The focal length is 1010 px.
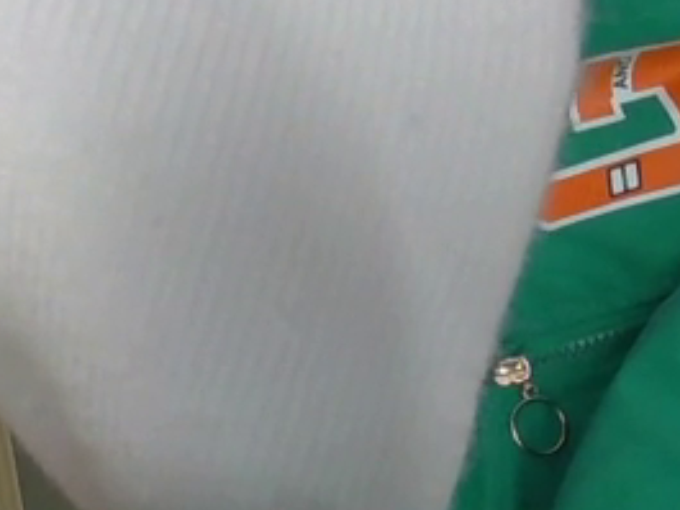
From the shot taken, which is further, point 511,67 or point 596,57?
point 596,57

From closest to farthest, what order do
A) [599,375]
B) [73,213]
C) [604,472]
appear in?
[73,213] → [604,472] → [599,375]

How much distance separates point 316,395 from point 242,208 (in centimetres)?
1.3

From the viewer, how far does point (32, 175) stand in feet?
0.200

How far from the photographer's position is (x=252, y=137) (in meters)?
0.062

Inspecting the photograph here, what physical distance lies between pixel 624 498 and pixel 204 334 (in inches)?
9.70

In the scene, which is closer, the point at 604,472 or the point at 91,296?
the point at 91,296

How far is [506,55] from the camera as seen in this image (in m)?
0.064

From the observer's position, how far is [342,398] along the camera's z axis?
2.51 inches

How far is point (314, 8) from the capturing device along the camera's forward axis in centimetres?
6.2

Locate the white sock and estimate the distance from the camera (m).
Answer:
(173, 160), 0.062 m

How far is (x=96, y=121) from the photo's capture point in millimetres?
61

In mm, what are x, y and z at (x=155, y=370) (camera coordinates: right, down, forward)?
(-12, 7, 63)

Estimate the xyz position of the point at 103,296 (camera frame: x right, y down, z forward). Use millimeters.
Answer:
(-15, 3, 62)

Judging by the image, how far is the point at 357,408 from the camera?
64 mm

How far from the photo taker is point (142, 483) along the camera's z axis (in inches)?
2.53

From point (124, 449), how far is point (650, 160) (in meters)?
0.334
